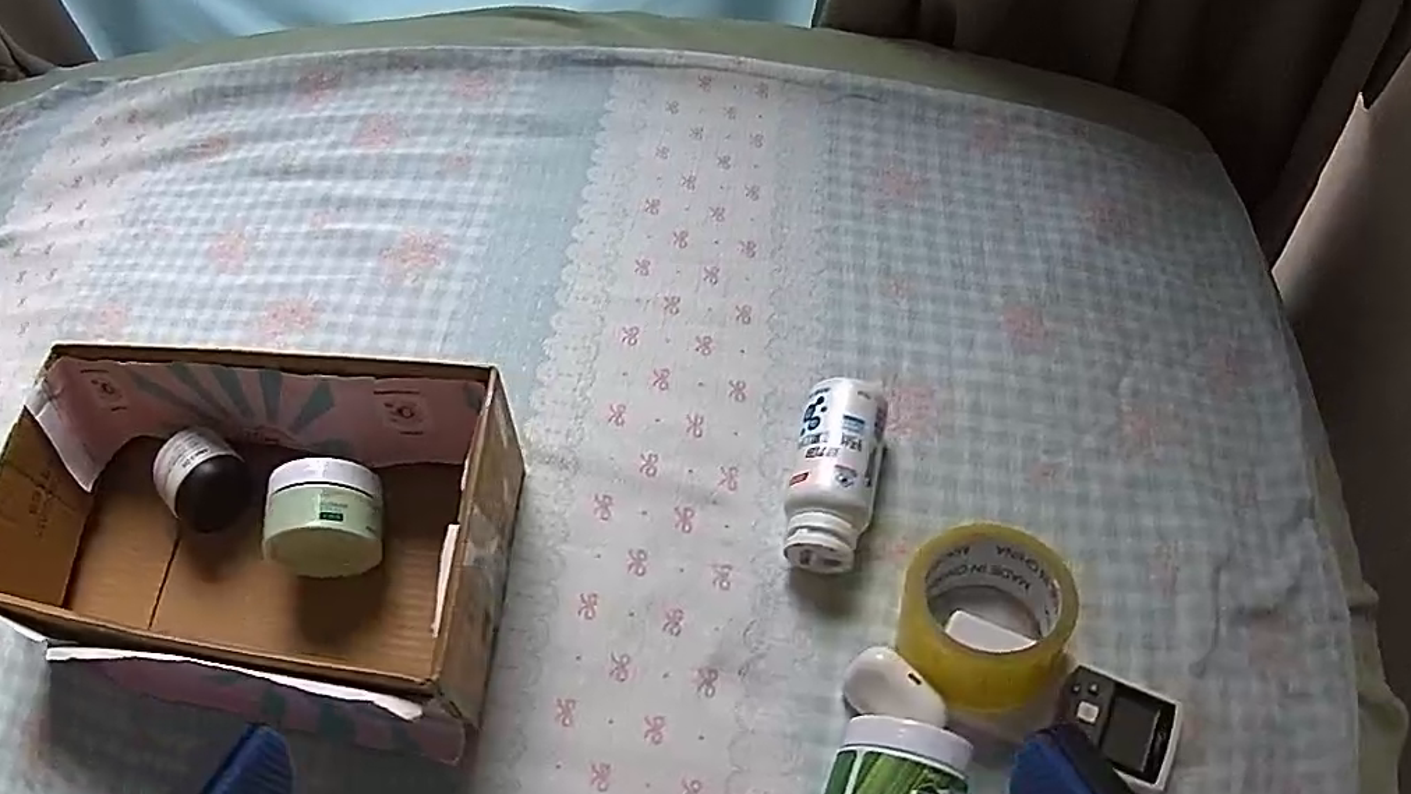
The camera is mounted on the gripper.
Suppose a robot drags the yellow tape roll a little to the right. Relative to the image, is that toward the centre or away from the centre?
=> away from the centre
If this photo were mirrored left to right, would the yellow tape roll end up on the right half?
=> no
